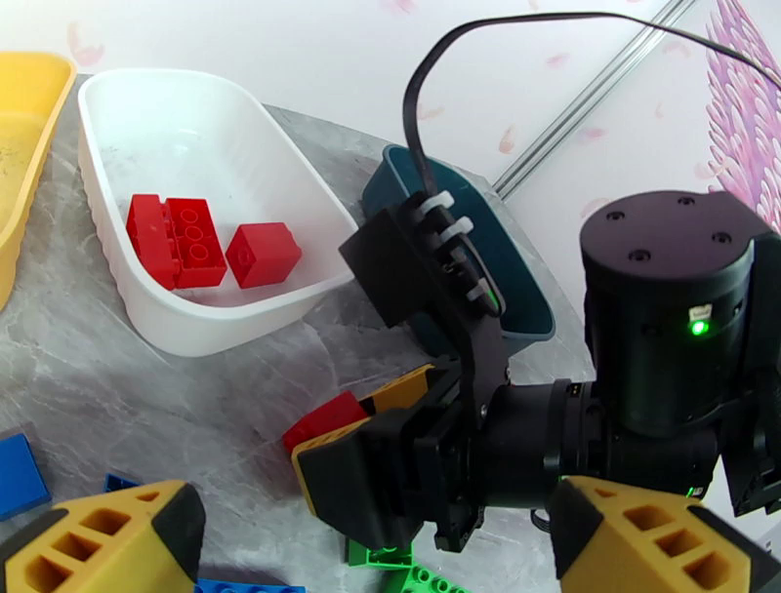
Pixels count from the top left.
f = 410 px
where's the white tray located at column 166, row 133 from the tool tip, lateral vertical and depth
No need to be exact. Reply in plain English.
About 8 inches to the left, 3 inches up and 11 inches forward.

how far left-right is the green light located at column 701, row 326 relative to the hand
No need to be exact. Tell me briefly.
3 inches to the right.

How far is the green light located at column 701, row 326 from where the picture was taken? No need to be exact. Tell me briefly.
3 inches or so.

